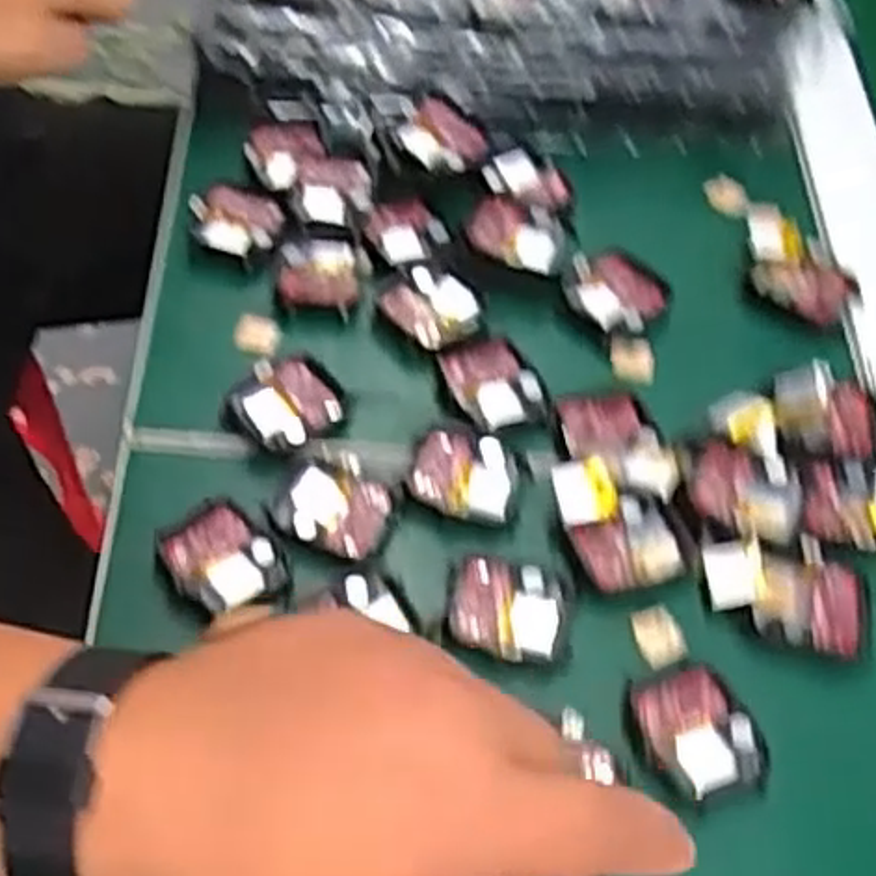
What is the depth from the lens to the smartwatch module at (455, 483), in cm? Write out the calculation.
Edge pixels: (403, 478), (520, 478)
Real size across the view ≈ 4.4 cm
Apparent size = 520 − 403 = 117 px
Focal length ≈ 1150 px
Depth = focal length × real size ÷ apparent size = 1150 × 4.4 ÷ 117 = 43.2 cm
